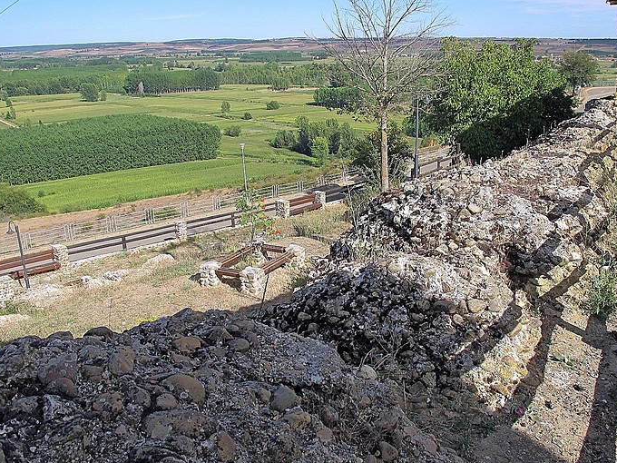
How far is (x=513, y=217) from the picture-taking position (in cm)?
632

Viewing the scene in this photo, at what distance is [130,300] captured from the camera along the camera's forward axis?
537 inches

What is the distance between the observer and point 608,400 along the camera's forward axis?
4.22m

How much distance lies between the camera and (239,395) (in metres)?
2.87

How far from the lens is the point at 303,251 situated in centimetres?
1552

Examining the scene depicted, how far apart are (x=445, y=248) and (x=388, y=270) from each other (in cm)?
93

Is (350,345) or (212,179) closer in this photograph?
(350,345)

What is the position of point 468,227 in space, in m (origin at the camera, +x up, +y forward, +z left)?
(0.04, 6.15, -1.76)

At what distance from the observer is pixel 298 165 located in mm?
61545

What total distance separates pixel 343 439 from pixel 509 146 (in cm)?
1855

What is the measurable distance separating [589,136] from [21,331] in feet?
41.1

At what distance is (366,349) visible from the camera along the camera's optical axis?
493 centimetres

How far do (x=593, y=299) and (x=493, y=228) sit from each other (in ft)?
4.04

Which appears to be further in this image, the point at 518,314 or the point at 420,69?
the point at 420,69

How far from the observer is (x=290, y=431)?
2687mm

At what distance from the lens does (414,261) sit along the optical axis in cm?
562

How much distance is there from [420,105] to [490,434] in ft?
66.1

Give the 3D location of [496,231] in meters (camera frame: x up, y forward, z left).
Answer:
(0.00, 6.15, -2.06)

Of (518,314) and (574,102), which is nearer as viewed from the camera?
(518,314)

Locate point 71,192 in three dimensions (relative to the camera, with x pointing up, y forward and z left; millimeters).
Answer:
(3980, 58241, 24552)

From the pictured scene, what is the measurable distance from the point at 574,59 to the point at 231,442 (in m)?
58.8

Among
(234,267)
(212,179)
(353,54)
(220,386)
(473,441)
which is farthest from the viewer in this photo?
(212,179)

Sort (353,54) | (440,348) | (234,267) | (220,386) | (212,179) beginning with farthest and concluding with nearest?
(212,179) → (353,54) → (234,267) → (440,348) → (220,386)
